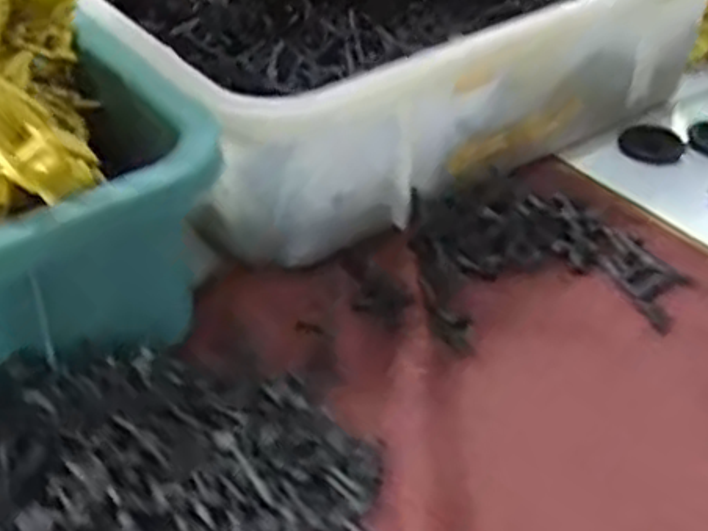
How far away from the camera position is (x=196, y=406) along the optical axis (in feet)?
1.217

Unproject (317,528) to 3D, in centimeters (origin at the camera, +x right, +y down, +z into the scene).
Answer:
(-1.3, 9.2, 34.5)

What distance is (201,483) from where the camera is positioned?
13.66 inches

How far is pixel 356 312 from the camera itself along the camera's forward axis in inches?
17.34

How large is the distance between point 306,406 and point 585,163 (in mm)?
255

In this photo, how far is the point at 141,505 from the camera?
0.339 m

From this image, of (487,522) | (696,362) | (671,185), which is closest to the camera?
(487,522)

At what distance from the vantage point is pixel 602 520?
1.167 feet

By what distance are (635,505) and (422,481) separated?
3.12 inches

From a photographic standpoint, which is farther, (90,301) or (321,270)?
(321,270)

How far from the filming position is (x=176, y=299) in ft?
1.374

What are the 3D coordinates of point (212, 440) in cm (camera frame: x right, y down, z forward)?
(-5.2, 6.4, 35.9)

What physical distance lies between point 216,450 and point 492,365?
4.96 inches

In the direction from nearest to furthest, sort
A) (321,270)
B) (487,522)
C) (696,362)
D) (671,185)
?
(487,522) → (696,362) → (321,270) → (671,185)

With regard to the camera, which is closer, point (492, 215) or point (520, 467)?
point (520, 467)

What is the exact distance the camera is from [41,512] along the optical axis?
329 millimetres

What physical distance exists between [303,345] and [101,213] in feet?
0.386

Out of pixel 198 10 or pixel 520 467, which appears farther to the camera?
pixel 198 10

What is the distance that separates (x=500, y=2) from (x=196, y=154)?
38.4 centimetres

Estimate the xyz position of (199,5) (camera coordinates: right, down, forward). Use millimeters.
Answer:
(-95, -160, 599)

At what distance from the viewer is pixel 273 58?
0.577m

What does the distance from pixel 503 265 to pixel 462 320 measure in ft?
0.165

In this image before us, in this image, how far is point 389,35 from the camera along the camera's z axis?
2.126 ft
